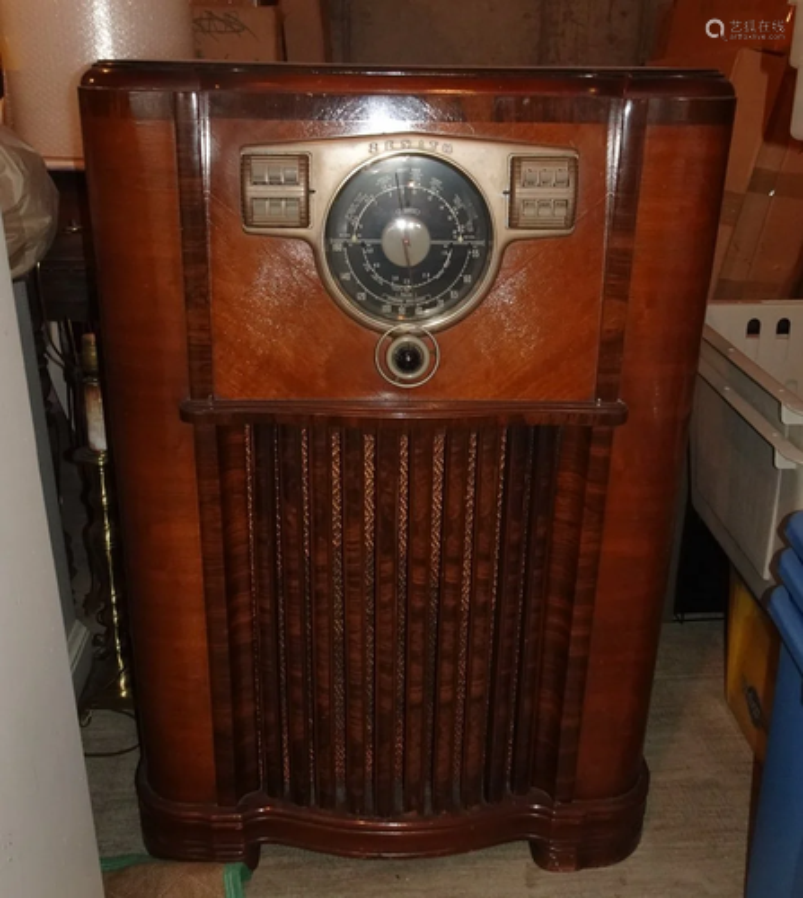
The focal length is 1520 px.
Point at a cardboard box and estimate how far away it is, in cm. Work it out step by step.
Location: (746, 137)
Endpoints: (712, 295), (764, 52)
Apparent size = √((764 - 712)² + (295 - 52)²) = 249 px
True size ≈ 43.8 cm
Depth = focal length × true size / apparent size = 1520 × 43.8 / 249 = 267.4 cm
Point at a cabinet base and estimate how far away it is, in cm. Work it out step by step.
Location: (405, 834)
Endpoints: (142, 830), (638, 830)
Apparent size = 638 - 142 = 496 px
True size ≈ 66.7 cm
Depth = focal length × true size / apparent size = 1520 × 66.7 / 496 = 204.4 cm
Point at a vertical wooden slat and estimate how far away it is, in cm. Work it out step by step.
Location: (448, 620)
Endpoints: (441, 810), (458, 430)
Apparent size = √((458 - 441)² + (810 - 430)²) = 380 px
True size ≈ 48.0 cm
Depth = focal length × true size / apparent size = 1520 × 48.0 / 380 = 192.0 cm
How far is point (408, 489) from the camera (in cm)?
183.7
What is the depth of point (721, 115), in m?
1.654
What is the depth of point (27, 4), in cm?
192.6
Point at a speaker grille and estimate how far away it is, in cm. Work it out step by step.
Location: (412, 609)
Endpoints: (383, 818), (437, 426)
Apparent size = √((437 - 383)² + (818 - 426)²) = 396 px
True size ≈ 49.8 cm
Depth = focal length × true size / apparent size = 1520 × 49.8 / 396 = 191.2 cm
